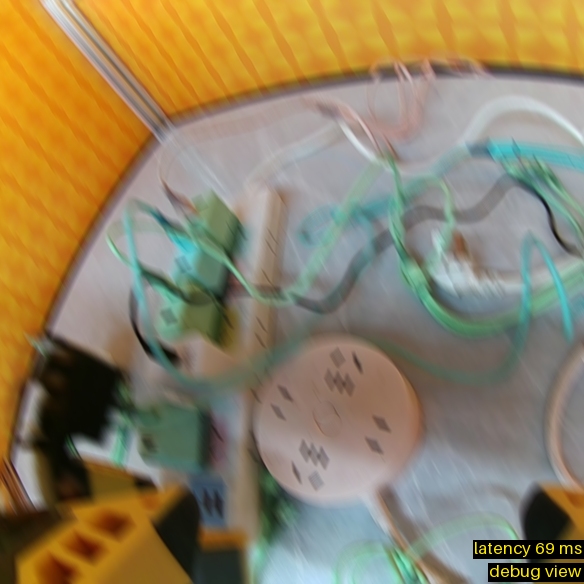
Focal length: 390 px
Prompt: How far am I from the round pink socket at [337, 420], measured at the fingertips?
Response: 123 millimeters

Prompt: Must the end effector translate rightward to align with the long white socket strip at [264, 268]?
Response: no

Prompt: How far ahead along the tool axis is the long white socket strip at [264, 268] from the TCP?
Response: 221 millimeters

